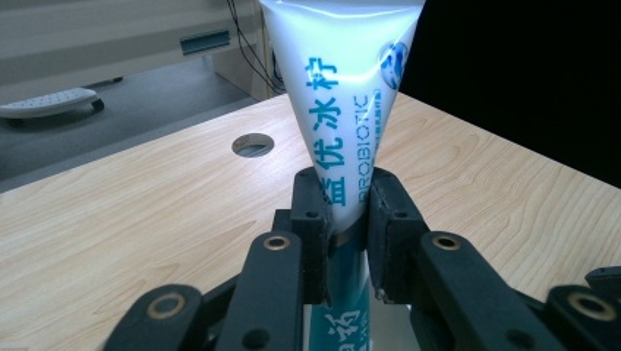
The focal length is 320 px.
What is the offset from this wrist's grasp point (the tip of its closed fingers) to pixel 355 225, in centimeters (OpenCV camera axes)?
(0.3, 0.7, -2.1)

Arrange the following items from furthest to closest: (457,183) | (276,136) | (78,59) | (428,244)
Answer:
(78,59) > (276,136) > (457,183) > (428,244)

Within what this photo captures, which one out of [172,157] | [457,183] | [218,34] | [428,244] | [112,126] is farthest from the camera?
[112,126]

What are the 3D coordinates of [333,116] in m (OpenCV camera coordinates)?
(0.006, -0.015, 0.079)

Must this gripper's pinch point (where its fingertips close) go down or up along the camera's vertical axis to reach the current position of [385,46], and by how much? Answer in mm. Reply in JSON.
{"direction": "up", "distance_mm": 38}

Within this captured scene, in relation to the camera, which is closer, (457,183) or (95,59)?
(457,183)

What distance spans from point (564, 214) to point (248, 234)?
0.29 meters

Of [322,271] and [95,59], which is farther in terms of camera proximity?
[95,59]

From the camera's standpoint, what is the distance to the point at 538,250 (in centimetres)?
26.2

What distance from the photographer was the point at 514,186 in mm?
322

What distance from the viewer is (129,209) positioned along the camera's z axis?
0.29 m

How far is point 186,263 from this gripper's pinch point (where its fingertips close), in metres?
0.18

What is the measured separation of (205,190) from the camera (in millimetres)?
314

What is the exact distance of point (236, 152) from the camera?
0.36 m

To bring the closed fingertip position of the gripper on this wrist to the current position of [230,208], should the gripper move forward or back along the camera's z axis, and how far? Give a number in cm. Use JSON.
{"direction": "forward", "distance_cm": 18.3}

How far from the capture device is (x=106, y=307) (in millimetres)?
223

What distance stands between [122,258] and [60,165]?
1320 mm

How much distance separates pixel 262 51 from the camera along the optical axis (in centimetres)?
146.9

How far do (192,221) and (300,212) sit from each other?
23.1cm

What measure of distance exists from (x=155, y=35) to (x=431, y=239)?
136.0 cm

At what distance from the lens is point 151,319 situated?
54mm

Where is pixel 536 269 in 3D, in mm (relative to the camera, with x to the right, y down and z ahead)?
(178, 74, 248)

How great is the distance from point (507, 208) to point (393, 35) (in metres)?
0.29

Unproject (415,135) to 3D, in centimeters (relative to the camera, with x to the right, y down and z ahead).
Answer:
(12.9, -5.0, 39.2)

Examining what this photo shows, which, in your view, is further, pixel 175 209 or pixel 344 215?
pixel 175 209

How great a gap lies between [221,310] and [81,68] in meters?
1.33

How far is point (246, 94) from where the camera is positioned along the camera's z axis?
1728 millimetres
